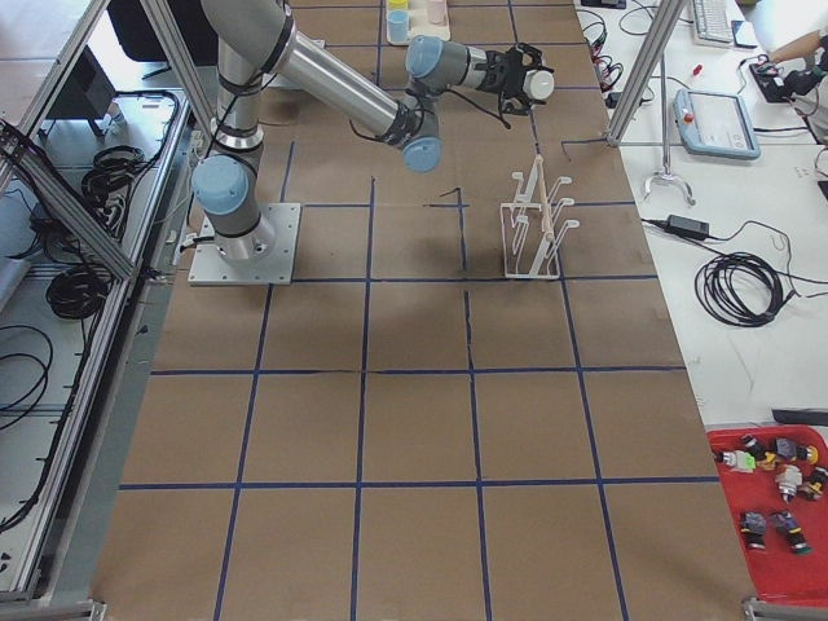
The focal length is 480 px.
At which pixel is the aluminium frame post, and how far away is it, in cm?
(661, 27), 110.6 cm
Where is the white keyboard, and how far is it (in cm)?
(713, 27), 176.1 cm
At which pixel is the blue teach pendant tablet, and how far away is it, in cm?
(717, 124), 152.0 cm
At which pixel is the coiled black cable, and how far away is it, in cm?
(739, 289), 123.7 cm
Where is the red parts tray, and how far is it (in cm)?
(774, 476), 99.9 cm
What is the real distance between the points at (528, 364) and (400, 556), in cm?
47.3
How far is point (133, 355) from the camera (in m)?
1.956
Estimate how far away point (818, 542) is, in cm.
94.4
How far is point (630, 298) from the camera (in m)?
1.147
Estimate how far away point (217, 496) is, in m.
0.936
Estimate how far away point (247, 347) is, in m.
1.092
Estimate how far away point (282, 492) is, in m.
0.939
